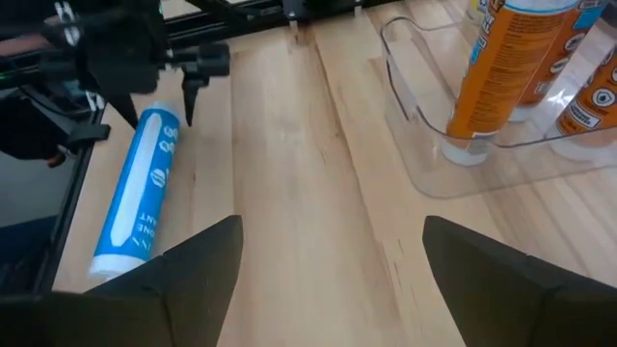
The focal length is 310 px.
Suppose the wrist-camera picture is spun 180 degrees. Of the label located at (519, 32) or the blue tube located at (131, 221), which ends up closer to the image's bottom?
the label
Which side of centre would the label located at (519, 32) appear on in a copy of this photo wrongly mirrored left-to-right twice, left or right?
right
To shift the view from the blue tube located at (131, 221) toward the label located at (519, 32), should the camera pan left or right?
right
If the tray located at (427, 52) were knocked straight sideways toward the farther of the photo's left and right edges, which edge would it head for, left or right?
left
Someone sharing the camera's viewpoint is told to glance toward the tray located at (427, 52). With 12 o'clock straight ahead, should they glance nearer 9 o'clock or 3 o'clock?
3 o'clock
